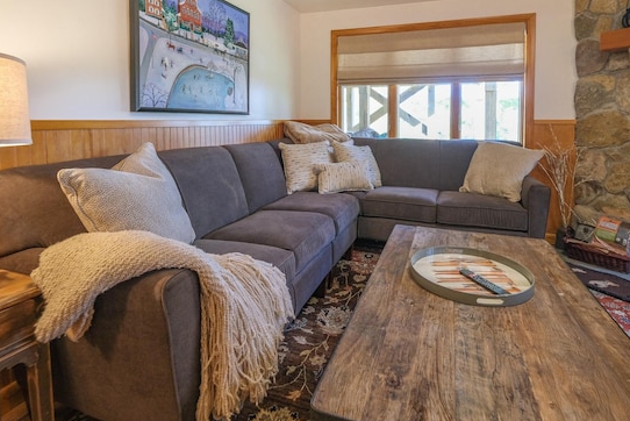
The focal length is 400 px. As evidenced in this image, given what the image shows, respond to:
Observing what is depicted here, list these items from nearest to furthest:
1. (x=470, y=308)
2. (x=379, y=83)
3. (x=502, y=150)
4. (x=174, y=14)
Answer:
(x=470, y=308), (x=174, y=14), (x=502, y=150), (x=379, y=83)

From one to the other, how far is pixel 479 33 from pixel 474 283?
3059 mm

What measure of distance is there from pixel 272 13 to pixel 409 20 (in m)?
1.31

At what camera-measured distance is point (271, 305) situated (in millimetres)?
1421

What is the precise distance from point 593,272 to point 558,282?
70.6 inches

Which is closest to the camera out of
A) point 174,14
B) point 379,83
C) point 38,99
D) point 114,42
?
point 38,99

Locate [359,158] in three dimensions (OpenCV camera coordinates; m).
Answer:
(0.37, -0.43, 3.34)

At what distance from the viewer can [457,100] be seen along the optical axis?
387cm

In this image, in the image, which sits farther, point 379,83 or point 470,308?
point 379,83

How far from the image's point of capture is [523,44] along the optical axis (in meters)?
3.54

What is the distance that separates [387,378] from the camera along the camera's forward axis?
89 cm

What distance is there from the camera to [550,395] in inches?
33.0

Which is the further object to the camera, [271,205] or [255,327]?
[271,205]

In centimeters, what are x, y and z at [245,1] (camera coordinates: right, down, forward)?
(-53, -161, 308)

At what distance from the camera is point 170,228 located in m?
1.56

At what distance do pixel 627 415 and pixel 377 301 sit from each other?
632 mm

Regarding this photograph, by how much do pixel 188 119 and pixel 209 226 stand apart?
0.86 m

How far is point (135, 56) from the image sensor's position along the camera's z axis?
205 centimetres

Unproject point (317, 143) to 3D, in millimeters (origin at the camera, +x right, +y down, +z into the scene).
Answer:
(23, -549, 3309)

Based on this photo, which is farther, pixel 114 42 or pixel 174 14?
pixel 174 14

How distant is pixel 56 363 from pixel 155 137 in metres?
1.36

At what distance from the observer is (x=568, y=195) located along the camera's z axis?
3.48 metres

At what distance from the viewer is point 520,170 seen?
9.77ft
